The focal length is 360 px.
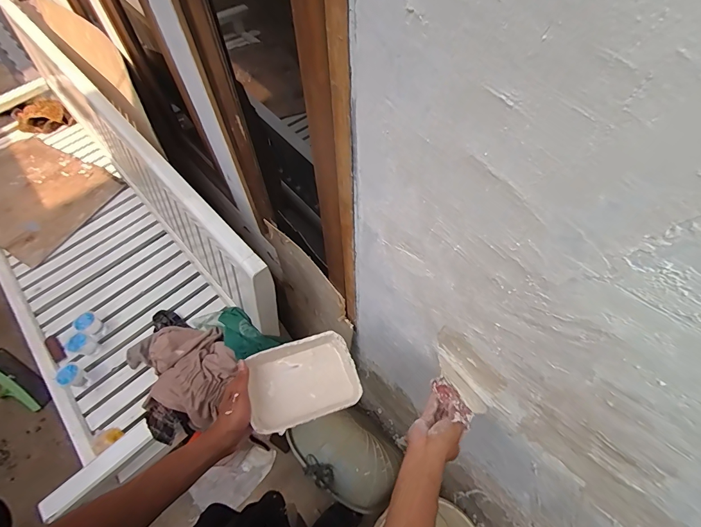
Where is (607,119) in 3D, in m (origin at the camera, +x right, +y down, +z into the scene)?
(0.165, -0.093, 0.234)

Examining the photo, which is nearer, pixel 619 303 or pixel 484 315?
pixel 619 303

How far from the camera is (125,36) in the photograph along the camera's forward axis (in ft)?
3.931

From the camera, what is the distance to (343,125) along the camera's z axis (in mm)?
476

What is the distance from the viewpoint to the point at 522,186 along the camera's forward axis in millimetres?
317

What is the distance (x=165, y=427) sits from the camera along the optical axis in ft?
3.256

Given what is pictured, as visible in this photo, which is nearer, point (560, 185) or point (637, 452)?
point (560, 185)

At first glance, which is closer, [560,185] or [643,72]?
[643,72]

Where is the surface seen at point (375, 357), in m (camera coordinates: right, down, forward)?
(0.074, 0.280, 1.090)

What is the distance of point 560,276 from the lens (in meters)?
0.344

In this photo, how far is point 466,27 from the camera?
26.7cm

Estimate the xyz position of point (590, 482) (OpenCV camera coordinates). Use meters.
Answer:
(0.356, 0.325, 0.540)

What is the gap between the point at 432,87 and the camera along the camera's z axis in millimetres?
327

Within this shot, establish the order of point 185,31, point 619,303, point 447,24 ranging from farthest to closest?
point 185,31 → point 619,303 → point 447,24

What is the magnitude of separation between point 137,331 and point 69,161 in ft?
3.610

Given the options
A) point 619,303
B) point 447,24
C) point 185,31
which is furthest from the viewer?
point 185,31

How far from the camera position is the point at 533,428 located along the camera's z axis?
57.5 centimetres

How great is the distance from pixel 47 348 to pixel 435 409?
139.6cm

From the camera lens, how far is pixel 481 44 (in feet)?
0.873

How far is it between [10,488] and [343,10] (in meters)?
2.067

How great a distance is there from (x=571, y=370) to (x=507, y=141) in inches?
10.94

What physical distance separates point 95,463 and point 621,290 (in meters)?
1.213

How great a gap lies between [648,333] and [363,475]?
991 millimetres
